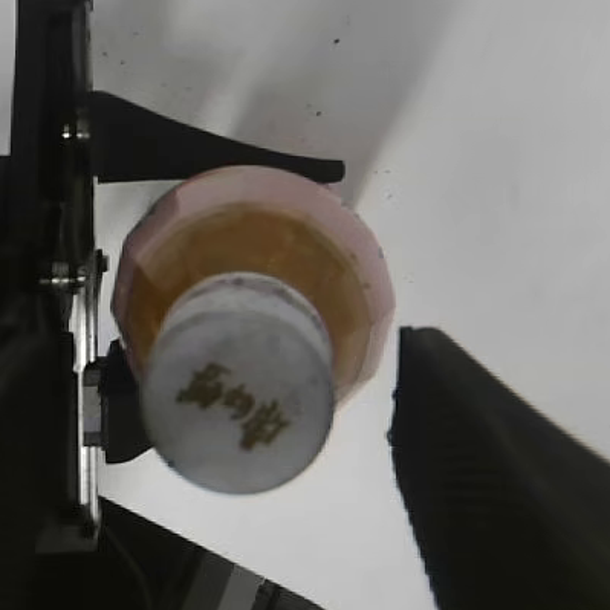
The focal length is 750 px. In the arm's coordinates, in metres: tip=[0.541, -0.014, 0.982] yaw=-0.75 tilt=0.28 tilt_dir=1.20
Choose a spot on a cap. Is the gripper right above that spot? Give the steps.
Cap: pixel (240, 405)
Spot straight below the gripper: (228, 388)
Gap right in the picture: about 0.004 m
Gap up in the picture: about 0.005 m (measured in the arm's xy plane; from this camera angle, the point appears below the landing spot)
Picture right, in the arm's axes = (cos(yaw), sin(yaw)) = (cos(-0.75), sin(-0.75)) = (0.732, -0.682)
Picture up, in the arm's axes = (-sin(yaw), cos(yaw)) = (0.682, 0.732)
Move = gap right * picture right + gap up * picture up = 0.004 * (0.732, -0.682) + 0.005 * (0.682, 0.732) = (0.006, 0.001) m
New position = tip + move = (0.541, -0.014) + (0.006, 0.001) = (0.547, -0.013) m
Length of the move = sqrt(0.006^2 + 0.001^2) = 0.006 m
Lined up (within 0.02 m)? 0.006 < 0.02, so yes
